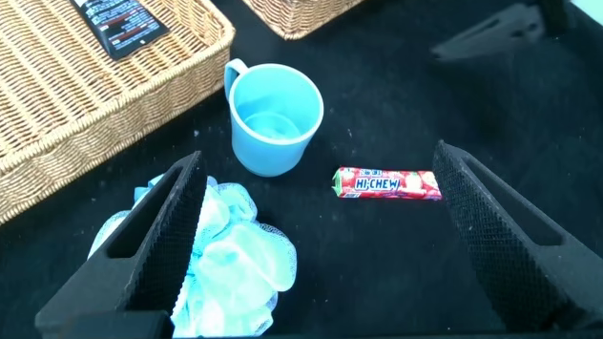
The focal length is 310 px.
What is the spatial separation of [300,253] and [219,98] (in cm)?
19.4

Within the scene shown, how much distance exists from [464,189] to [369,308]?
0.231m

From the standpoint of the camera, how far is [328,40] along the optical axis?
42.3 centimetres

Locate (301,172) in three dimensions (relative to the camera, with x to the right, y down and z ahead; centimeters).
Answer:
(-0.1, 0.3, 33.7)

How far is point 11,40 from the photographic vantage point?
31.4 centimetres

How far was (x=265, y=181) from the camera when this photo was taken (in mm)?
324

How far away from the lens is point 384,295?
0.988ft

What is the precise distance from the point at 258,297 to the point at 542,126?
0.462 m

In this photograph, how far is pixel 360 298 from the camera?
0.295 meters

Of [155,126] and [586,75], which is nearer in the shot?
[155,126]

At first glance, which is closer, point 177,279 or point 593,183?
point 177,279

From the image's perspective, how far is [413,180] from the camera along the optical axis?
1.116ft

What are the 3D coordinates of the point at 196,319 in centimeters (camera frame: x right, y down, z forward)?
(-6.6, 9.4, 19.1)

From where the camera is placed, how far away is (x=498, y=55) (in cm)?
48.1

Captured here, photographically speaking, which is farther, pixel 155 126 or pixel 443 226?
pixel 443 226

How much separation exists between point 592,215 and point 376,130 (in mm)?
297

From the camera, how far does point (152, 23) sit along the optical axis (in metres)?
0.349
